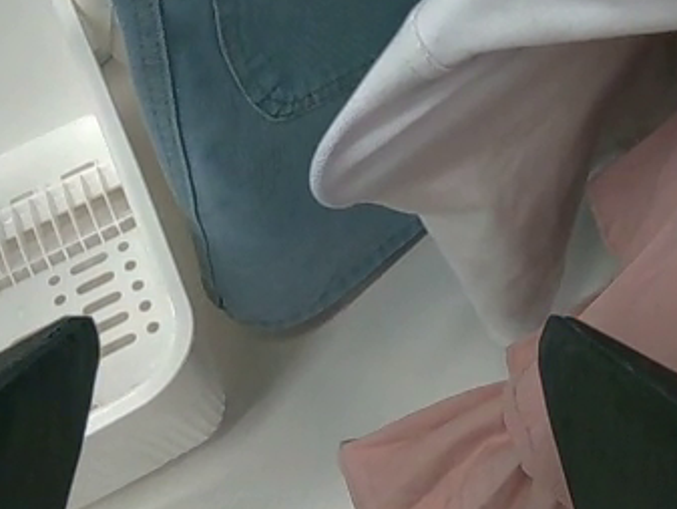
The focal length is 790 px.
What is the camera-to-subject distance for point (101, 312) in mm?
567

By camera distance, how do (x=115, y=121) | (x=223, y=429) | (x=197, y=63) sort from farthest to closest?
(x=223, y=429), (x=115, y=121), (x=197, y=63)

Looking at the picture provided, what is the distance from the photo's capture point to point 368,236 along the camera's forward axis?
0.522 metres

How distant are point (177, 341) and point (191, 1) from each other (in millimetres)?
164

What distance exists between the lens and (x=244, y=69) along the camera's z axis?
1.107 ft

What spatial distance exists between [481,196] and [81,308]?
357 mm

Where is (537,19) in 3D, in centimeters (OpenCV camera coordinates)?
(5.6, -6.6, 22.0)

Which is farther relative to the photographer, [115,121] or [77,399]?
[115,121]

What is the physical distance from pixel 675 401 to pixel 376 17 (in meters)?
0.271

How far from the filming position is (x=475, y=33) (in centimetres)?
22.4

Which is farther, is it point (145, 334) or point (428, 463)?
point (145, 334)

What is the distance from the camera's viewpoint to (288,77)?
350 millimetres

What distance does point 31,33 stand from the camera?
569 millimetres

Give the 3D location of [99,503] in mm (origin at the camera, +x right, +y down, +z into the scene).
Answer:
(-161, 168, 530)

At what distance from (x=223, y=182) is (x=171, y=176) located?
1.08 inches

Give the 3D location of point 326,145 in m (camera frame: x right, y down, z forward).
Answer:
(-0.004, -0.035, 0.256)

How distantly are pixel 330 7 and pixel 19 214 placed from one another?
1.269 ft

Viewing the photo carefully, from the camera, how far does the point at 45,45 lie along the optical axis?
580 mm

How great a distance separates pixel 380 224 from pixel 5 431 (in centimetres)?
42.7

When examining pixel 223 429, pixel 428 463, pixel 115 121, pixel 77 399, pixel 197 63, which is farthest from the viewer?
pixel 223 429

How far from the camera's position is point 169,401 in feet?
1.318

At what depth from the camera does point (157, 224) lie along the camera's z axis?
42.3cm

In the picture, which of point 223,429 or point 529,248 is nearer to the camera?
point 529,248
